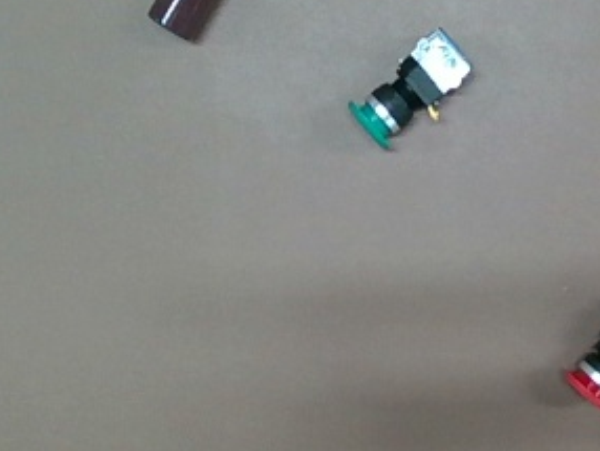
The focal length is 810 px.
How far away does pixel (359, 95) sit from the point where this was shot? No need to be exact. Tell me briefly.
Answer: About 54cm from the camera.
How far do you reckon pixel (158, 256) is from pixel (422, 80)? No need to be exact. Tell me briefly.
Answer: Around 22cm.
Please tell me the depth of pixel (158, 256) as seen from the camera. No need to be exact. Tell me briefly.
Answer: 58cm from the camera.
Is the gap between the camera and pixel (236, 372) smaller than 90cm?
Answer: Yes.
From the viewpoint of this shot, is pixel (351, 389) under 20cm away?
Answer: No.
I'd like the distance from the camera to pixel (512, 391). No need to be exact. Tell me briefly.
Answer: Maybe 55cm.
